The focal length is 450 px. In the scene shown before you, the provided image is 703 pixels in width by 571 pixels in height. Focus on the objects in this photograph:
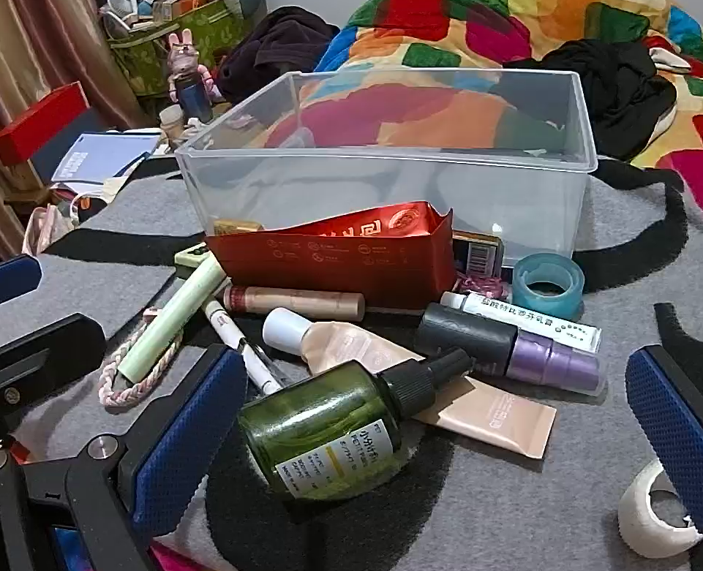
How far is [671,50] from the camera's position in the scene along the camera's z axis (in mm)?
650

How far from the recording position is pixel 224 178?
0.281 meters

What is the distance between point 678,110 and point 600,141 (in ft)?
0.496

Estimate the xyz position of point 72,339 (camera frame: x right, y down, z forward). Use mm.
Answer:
(-89, 20, 124)

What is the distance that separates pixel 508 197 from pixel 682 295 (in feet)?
0.391

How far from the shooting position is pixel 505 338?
0.614ft

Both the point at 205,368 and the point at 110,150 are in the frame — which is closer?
the point at 205,368

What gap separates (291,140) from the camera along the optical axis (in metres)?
0.397

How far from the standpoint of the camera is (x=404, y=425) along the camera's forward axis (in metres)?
0.189

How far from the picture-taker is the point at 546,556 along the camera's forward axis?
135 millimetres

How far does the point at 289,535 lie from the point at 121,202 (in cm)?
35.1

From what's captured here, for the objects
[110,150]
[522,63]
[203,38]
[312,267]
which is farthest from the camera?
[203,38]

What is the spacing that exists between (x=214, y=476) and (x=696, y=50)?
1084 mm

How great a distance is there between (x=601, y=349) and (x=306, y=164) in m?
0.186

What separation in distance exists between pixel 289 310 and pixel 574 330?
146 mm

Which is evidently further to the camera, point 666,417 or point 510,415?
point 510,415

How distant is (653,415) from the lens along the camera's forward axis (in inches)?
3.27

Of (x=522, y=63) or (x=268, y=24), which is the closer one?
(x=522, y=63)

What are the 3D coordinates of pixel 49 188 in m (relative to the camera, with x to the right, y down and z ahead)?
(-0.797, -0.211, 0.963)

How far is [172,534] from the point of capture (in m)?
0.167

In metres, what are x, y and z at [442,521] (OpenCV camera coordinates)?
(0.031, 0.092, 0.156)

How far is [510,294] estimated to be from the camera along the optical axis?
0.237 m

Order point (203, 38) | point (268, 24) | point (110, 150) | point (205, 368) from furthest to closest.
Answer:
point (203, 38)
point (268, 24)
point (110, 150)
point (205, 368)
